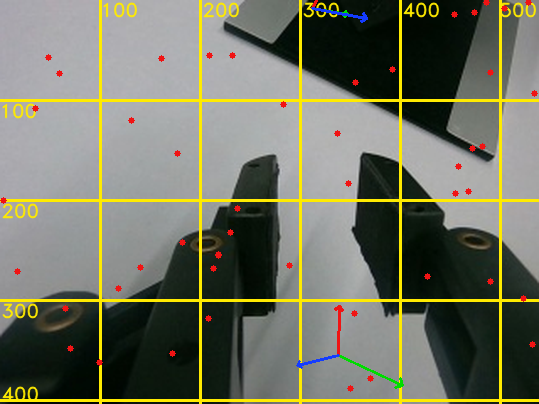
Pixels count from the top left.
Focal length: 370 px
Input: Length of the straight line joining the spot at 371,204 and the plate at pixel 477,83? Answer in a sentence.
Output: Going straight from the spot at 371,204 to the plate at pixel 477,83 covers 0.176m.
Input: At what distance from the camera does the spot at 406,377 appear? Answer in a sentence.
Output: The spot at 406,377 sits 0.127m from the camera.
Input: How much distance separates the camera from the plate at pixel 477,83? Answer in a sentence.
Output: The distance between the lens and the plate at pixel 477,83 is 0.218m.
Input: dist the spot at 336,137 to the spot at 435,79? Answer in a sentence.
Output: distance from the spot at 336,137 to the spot at 435,79 is roughly 0.083m
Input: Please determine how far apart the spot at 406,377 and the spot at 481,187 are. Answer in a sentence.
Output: The distance of the spot at 406,377 from the spot at 481,187 is about 0.105m.
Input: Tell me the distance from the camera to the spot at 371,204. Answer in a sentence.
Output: From the viewpoint of this photo, the spot at 371,204 is 0.096m away.
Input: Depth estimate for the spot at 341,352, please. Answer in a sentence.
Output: Looking through the camera, the spot at 341,352 is about 0.129m away.
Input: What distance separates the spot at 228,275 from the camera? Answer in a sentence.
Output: The distance between the lens and the spot at 228,275 is 0.068m.
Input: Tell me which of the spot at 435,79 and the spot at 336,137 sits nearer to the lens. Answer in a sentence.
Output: Between the spot at 435,79 and the spot at 336,137, the one that comes first in depth is the spot at 336,137.
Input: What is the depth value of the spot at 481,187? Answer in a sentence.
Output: Along the camera's viewing axis, the spot at 481,187 is 0.179m out.
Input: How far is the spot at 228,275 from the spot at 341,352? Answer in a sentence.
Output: The spot at 228,275 and the spot at 341,352 sit about 0.080m from each other.
